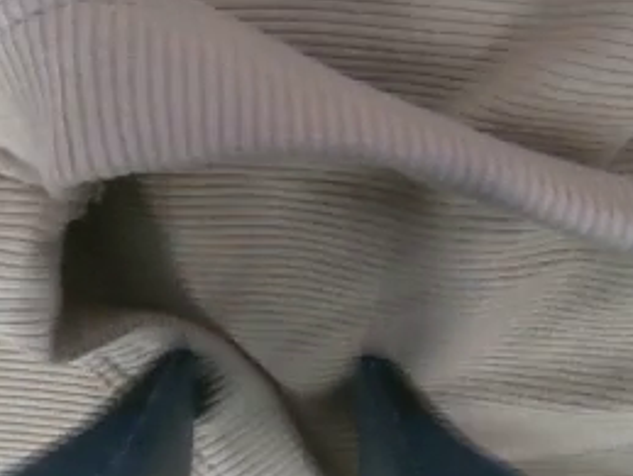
<question>What's the depth to the spot at (x=211, y=386)?</question>
<answer>5.7 in</answer>
<question>If I'm looking through this camera, how far away is the spot at (x=3, y=74)?</question>
<answer>4.5 in</answer>
<question>depth from camera for the spot at (x=250, y=377)</question>
<answer>5.7 in</answer>
<question>The spot at (x=538, y=345) — depth?</question>
<answer>5.6 in</answer>
<question>Calculate the distance from the spot at (x=3, y=74) to the spot at (x=538, y=345).</question>
<answer>3.3 in</answer>
<question>What is the Euclidean distance between the spot at (x=250, y=377) and the spot at (x=512, y=242)?</question>
<answer>1.7 in</answer>
<question>Please report the distance between the lens and the spot at (x=587, y=20).</question>
<answer>5.0 in</answer>
